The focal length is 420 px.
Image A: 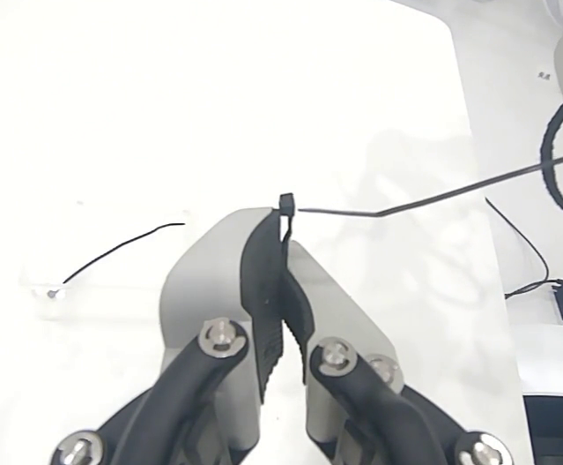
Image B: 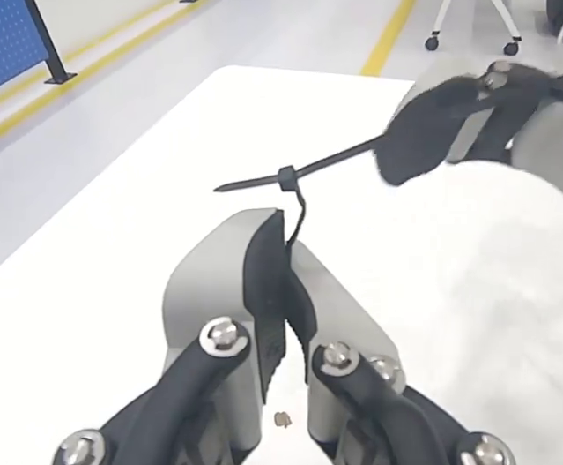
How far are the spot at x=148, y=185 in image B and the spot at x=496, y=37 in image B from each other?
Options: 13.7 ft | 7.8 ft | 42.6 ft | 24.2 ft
7.8 ft

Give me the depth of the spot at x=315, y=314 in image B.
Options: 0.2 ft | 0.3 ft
0.3 ft

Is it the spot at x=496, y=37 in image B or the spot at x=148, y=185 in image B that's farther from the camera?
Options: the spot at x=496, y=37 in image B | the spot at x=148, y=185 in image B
the spot at x=496, y=37 in image B

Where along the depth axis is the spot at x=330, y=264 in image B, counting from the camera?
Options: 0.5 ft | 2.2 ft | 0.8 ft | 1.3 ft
1.3 ft

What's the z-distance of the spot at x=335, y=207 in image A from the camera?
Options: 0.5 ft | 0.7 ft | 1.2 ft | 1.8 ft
1.2 ft

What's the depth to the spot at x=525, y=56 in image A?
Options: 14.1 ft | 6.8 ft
6.8 ft

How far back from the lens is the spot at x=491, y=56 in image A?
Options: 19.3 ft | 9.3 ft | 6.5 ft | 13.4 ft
6.5 ft

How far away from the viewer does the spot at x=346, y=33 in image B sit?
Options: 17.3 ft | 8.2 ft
8.2 ft

